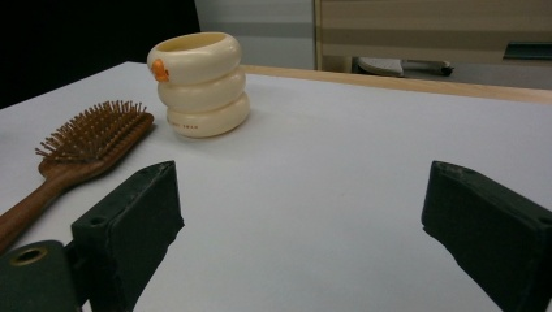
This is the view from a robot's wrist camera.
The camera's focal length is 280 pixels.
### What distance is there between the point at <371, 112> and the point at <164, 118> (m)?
0.270

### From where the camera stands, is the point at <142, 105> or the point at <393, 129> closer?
point at <393, 129>

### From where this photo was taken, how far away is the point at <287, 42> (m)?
1.504

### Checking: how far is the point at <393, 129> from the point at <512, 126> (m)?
0.113

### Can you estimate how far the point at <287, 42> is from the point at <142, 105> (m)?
1.228

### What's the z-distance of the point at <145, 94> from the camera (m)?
0.470

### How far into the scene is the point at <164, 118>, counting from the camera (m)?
0.384

